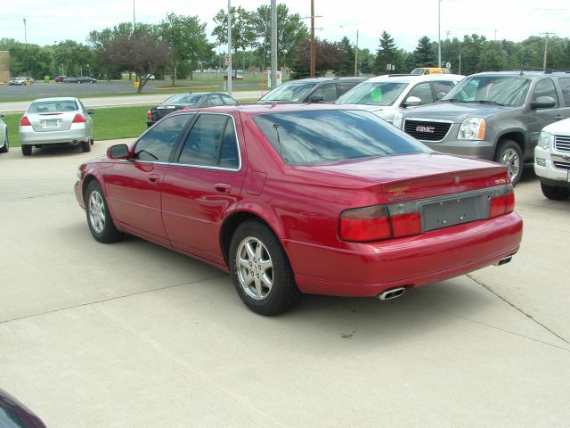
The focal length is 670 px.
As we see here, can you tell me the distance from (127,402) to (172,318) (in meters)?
1.32

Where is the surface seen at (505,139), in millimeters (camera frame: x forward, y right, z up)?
(10609, 3473, 1172)

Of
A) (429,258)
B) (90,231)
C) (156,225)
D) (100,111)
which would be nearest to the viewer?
(429,258)

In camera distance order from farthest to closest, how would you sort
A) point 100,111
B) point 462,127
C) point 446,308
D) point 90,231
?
1. point 100,111
2. point 462,127
3. point 90,231
4. point 446,308

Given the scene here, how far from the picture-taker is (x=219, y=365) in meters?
4.12

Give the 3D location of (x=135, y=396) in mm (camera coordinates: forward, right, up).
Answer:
(3736, -828, -1011)

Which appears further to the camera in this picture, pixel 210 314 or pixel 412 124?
pixel 412 124

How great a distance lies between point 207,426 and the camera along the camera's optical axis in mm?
3395

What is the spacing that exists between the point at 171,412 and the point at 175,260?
3.13m

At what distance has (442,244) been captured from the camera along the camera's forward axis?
438 centimetres

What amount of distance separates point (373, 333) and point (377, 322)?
23 cm

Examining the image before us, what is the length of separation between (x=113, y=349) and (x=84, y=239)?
3395 millimetres

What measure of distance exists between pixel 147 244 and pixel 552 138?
5425 millimetres

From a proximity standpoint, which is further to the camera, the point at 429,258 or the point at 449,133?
the point at 449,133

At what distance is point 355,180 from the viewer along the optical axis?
14.2 ft

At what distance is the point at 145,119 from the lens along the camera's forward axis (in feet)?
91.9

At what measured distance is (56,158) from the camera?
53.6ft

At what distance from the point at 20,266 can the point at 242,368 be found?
332 centimetres

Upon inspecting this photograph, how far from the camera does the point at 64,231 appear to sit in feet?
26.1

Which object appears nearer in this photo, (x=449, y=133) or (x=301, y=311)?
(x=301, y=311)

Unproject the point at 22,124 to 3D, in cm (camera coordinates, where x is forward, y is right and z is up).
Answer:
(1658, -646, 220)

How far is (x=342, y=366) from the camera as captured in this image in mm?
4070

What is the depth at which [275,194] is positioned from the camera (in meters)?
4.67
